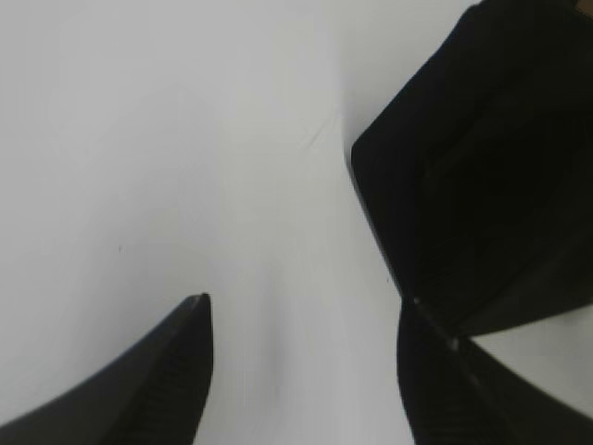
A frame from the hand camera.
which of the surface at (446,375) and the surface at (422,112) does the camera see from farther away
Answer in a sentence.
Answer:
Measured from the camera, the farther of the surface at (446,375) and the surface at (422,112) is the surface at (422,112).
How far from the camera would you say the surface at (294,105) is? Answer in a sentence.
Answer:
Seen from the camera, the surface at (294,105) lies at a depth of 0.350 meters.
Distance to the surface at (40,324) exceeds distance to the surface at (541,82) by how much? Answer in a sentence.
Answer:
The depth of the surface at (40,324) exceeds that of the surface at (541,82) by 0.093 meters.
The surface at (449,247): more than 0.2 meters from the lens or not? Yes or no?
Answer:
yes
I need to know if the surface at (343,378) is closer than 0.6 meters to the camera. Yes or no?
Answer:
yes
